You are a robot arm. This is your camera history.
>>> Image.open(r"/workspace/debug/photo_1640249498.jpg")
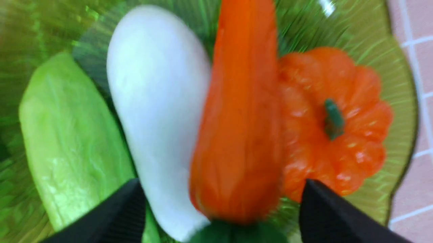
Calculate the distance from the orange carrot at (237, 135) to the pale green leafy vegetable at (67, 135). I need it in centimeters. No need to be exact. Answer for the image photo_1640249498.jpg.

They're about 8 centimeters apart.

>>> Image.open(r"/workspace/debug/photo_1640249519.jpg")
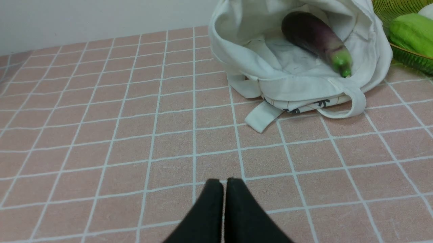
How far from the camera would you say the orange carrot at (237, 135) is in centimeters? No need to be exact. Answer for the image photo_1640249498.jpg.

10 centimeters, roughly.

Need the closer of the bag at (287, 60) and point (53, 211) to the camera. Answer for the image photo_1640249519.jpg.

Point (53, 211) is closest.

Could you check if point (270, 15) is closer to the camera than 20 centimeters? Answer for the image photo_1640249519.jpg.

no

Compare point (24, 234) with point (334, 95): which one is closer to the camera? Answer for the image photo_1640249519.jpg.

Point (24, 234) is closer to the camera.

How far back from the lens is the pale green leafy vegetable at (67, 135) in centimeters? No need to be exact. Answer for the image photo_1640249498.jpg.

Depth: 13 centimeters.

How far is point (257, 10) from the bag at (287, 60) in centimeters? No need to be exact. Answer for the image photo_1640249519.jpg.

approx 9 centimeters

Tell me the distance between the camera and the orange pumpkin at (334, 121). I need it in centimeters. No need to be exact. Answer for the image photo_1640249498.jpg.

Maybe 15 centimeters.

